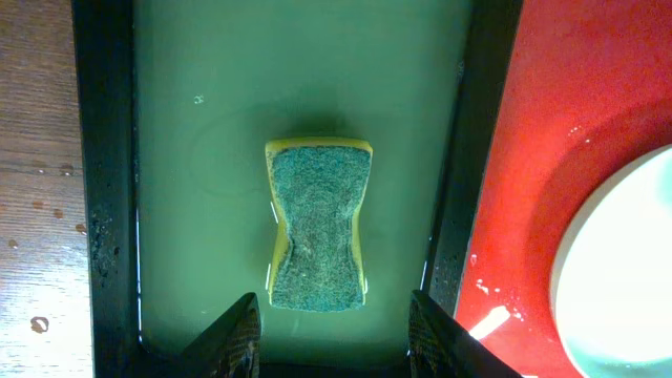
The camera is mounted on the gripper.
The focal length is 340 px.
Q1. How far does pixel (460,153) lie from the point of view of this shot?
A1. Close to 0.189 meters.

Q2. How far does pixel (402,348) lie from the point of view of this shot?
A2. Close to 0.230 meters.

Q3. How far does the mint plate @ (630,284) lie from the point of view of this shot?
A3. Close to 0.225 meters.

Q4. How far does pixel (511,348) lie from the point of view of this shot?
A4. Close to 0.235 meters.

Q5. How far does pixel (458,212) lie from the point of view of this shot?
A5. Close to 0.188 meters.

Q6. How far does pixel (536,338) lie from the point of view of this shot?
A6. Close to 0.235 meters.

